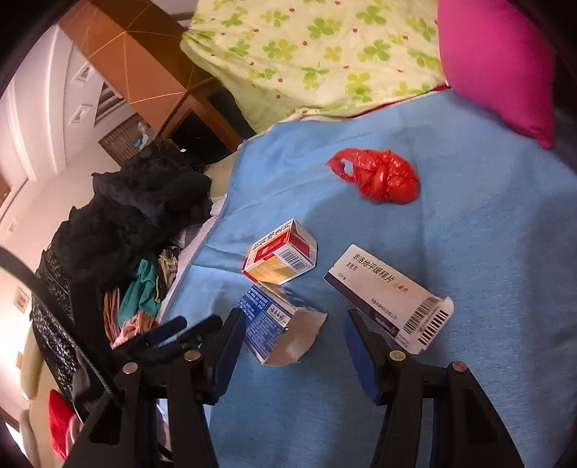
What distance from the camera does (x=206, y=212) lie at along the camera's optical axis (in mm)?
714

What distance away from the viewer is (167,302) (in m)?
0.50

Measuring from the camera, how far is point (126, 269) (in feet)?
1.77

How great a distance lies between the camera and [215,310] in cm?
32.5

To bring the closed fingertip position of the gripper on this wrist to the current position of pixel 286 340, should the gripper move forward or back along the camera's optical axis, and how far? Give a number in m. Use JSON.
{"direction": "forward", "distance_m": 0.049}

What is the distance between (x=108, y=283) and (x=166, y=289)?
213mm

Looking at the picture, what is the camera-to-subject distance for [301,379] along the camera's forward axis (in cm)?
17.7

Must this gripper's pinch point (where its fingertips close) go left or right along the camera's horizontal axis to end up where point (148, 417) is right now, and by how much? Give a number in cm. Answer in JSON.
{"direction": "left", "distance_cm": 5.0}

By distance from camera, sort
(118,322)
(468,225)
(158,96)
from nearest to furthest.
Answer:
1. (468,225)
2. (118,322)
3. (158,96)

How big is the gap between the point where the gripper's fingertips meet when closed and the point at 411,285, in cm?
8.6

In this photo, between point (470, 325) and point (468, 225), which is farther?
point (468, 225)

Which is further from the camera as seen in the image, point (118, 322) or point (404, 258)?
point (118, 322)

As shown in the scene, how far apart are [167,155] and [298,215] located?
884 millimetres

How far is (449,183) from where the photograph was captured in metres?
0.20

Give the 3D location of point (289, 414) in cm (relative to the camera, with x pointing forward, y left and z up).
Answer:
(15.9, 0.3, -14.2)

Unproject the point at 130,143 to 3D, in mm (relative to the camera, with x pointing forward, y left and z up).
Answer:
(3183, 3297, 2250)

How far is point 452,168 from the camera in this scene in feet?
0.67

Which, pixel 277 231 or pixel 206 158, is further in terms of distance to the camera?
pixel 206 158

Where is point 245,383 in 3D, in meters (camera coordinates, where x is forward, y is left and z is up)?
(0.209, 0.051, -0.141)

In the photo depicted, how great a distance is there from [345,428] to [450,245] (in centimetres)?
17.5

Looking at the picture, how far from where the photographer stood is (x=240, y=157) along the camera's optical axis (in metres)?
0.64

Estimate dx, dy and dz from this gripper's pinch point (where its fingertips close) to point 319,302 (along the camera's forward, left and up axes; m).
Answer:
(0.092, -0.026, -0.013)

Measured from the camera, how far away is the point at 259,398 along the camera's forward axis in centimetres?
18.7

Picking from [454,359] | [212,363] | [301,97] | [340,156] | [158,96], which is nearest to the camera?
[212,363]

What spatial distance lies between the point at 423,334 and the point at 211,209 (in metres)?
0.72

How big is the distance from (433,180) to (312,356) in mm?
235

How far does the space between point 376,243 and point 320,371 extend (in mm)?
138
